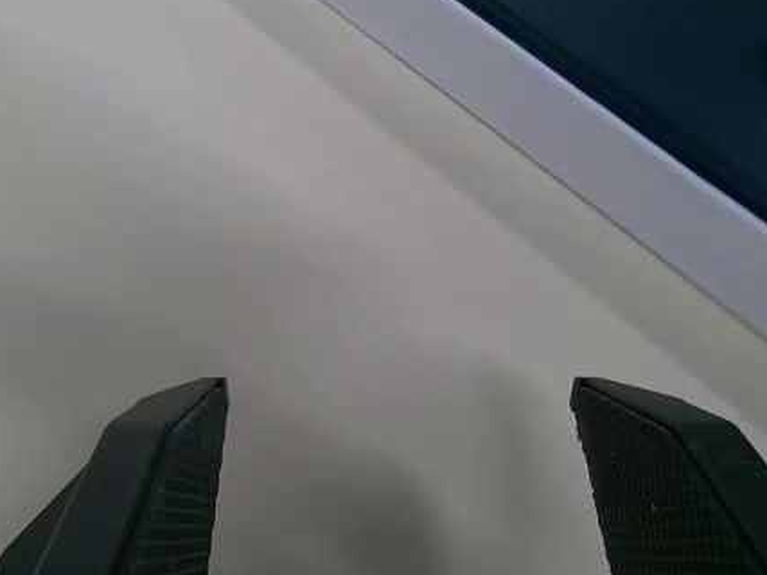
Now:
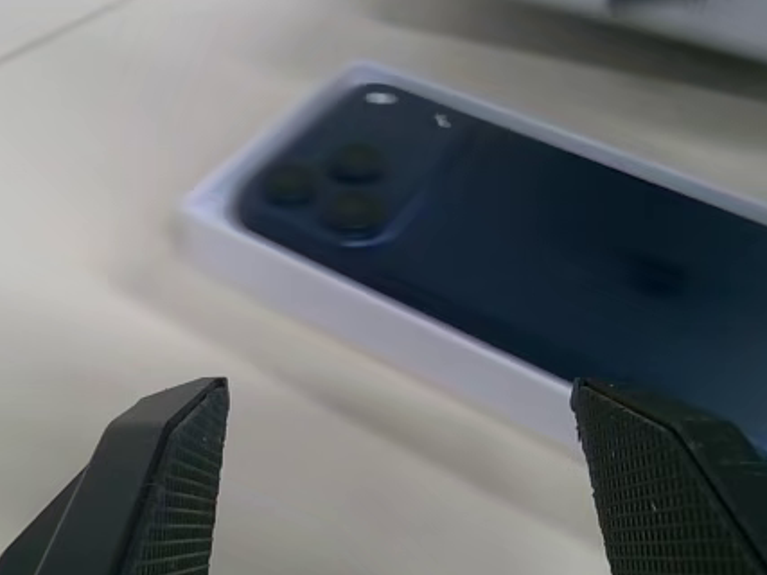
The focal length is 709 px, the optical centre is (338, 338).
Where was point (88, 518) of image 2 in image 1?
on the gripper
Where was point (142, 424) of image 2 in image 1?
on the gripper
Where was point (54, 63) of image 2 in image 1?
out of view
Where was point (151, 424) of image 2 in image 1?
on the gripper
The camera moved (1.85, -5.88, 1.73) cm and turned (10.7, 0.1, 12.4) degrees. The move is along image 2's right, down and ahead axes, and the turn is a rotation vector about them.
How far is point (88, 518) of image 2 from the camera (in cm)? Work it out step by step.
Match in image 1: it moves with the camera, so can't triangulate
Depth by eye: about 6.6 cm
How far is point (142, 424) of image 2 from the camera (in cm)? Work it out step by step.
Match in image 1: it moves with the camera, so can't triangulate
Depth by eye: about 7.8 cm
